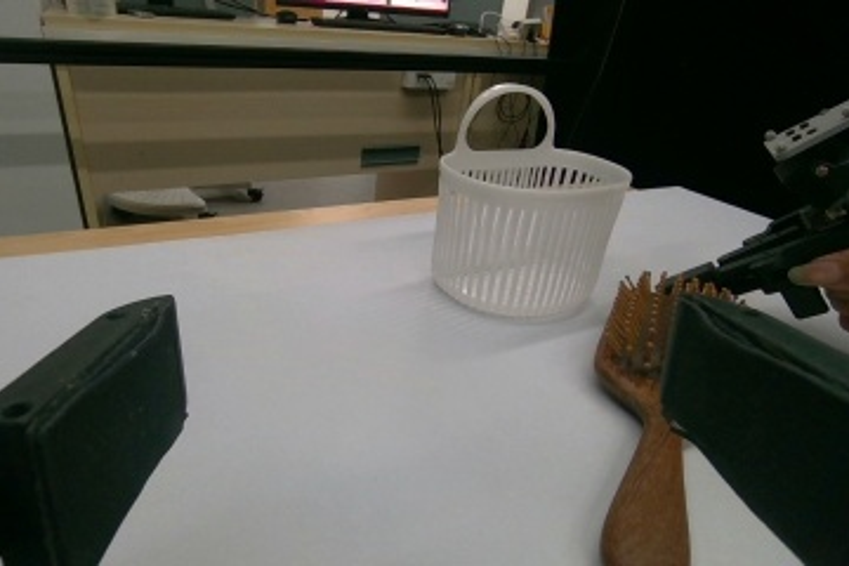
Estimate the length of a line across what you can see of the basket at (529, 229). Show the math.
Physical size ≈ 11.9 cm
Edges: (439, 176), (609, 234)
Size in pixels = √((609 - 439)² + (234 - 176)²) = 180 px
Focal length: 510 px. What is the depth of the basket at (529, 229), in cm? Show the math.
Distance from the camera = focal length × physical size / size in pixels = 510 × 11.9 / 180 = 33.7 cm
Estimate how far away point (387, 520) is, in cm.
20.7
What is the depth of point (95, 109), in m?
1.233
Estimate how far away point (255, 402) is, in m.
0.263
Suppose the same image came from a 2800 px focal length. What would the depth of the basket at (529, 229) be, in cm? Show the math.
Distance from the camera = focal length × physical size / size in pixels = 2800 × 11.9 / 180 = 185.1 cm
